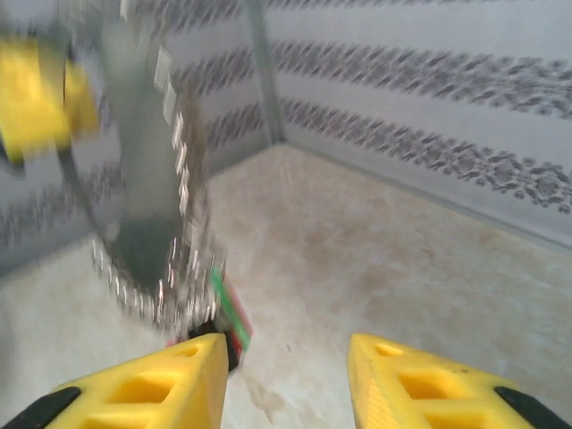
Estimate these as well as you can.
**Checking: how far is pixel (x=138, y=153) from pixel (x=231, y=161)? In cm, please. Tell me briefly.**
Roughly 78.4 cm.

**Pixel (x=491, y=43) nearer to the lens than pixel (x=231, y=161)?**
Yes

**Tell me how far into the scene pixel (x=138, y=153) sits, measured from the camera. In cm, please. Tell me briefly.**
Somewhere near 14.8 cm.

**Please tell me the depth of pixel (x=557, y=390) as seen from the camera. In cm, please. Tell me briefly.**
Depth: 35.0 cm.

